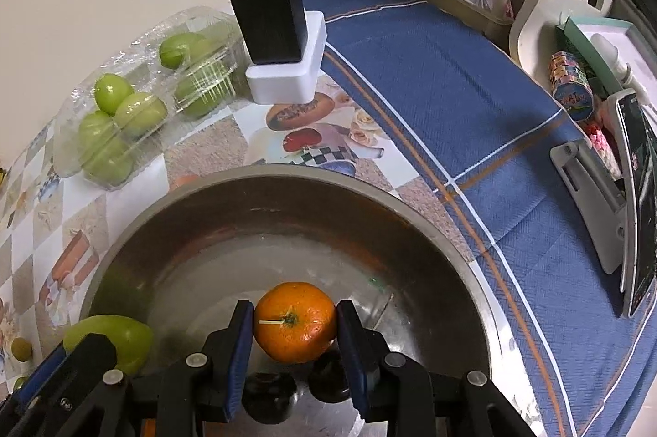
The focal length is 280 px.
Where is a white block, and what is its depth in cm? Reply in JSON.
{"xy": [276, 82], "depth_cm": 18.1}
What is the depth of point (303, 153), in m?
0.18
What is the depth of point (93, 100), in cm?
20.8
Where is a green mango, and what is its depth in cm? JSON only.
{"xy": [132, 337], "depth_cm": 12.7}
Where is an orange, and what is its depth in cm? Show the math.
Position in the image: (302, 312)
Edge pixels: (295, 282), (295, 363)
Span in pixels = 363 - 282 = 81 px
Physical span: about 3.4 cm
Distance = focal length * physical span / span in pixels = 280 * 3.4 / 81 = 11.8 cm
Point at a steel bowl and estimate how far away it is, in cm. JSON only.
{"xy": [230, 234], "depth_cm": 16.1}
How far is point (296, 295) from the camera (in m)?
0.11
